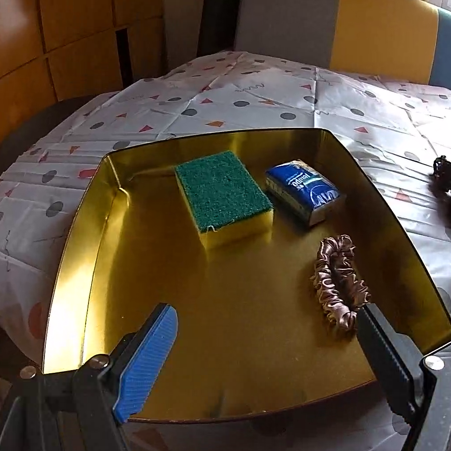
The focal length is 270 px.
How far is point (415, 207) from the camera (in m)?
0.310
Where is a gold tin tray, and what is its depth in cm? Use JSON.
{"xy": [255, 346], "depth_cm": 19.1}
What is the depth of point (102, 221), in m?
0.260
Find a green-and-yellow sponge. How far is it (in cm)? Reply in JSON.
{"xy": [228, 207], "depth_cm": 24.1}
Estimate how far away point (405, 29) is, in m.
0.685
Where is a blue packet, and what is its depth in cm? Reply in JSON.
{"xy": [295, 183], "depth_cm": 26.9}
